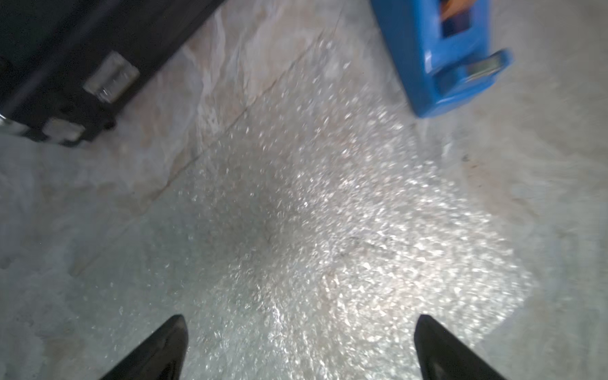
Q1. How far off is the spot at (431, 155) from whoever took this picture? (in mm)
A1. It's 182 mm away.

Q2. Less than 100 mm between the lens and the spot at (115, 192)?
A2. no

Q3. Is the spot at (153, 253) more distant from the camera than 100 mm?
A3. yes

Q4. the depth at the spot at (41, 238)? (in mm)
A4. Its depth is about 189 mm.

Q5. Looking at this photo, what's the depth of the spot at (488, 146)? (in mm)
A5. Approximately 182 mm.

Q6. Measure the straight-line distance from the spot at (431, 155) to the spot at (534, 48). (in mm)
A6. That's roughly 112 mm.

